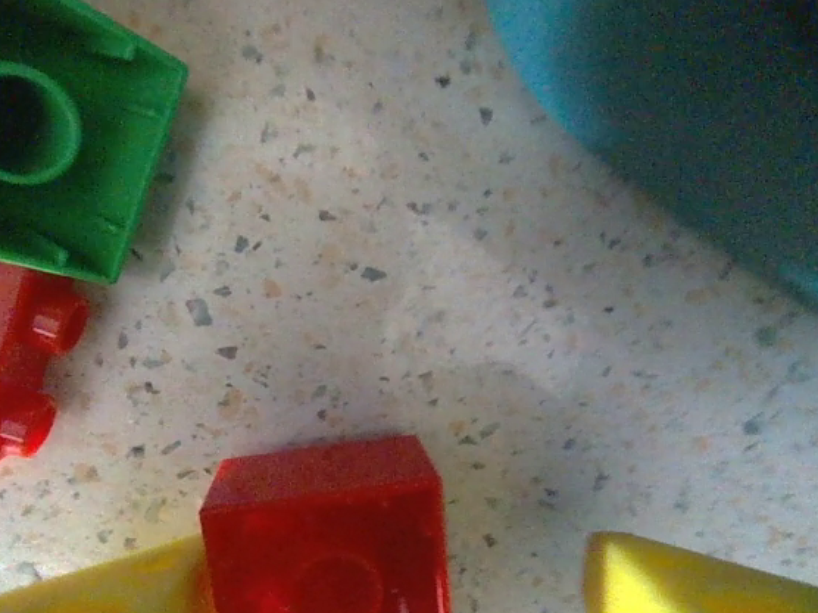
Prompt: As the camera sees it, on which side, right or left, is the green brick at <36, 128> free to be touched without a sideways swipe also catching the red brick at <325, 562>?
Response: left

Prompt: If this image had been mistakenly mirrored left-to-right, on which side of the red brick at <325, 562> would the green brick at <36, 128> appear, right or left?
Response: right

